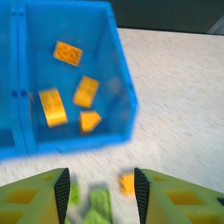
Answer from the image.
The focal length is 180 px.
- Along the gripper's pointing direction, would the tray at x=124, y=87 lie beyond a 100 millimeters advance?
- Yes.
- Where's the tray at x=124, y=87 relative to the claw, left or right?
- Right.
